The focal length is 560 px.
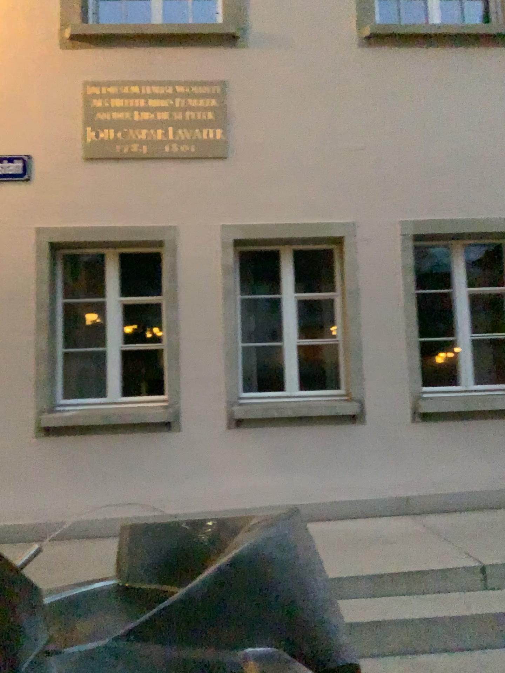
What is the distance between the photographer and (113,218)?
445 cm

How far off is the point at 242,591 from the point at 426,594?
2109 mm

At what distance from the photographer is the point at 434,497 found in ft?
14.0

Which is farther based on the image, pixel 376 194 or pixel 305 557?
pixel 376 194

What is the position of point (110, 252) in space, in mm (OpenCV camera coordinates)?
(-1164, -635, 4633)

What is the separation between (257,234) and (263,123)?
93cm

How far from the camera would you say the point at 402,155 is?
15.1 ft

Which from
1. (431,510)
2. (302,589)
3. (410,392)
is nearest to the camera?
(302,589)

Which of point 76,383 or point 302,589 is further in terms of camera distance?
point 76,383

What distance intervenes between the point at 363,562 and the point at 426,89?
3736mm

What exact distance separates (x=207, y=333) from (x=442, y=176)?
2314mm

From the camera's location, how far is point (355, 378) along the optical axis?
4.41m

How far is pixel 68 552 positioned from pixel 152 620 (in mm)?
2453

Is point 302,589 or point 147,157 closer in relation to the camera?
point 302,589

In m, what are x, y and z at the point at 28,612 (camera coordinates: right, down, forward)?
(-0.50, 0.64, 1.27)

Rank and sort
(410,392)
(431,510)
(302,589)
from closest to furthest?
(302,589) < (431,510) < (410,392)

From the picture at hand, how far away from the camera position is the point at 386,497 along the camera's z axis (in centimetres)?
426

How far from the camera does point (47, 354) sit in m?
4.34

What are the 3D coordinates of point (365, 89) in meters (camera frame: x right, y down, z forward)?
(0.95, -1.99, 4.66)

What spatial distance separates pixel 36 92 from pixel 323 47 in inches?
93.8

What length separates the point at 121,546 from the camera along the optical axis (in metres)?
1.71

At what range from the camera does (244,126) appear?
4.59m

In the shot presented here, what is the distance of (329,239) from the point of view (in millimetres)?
4652
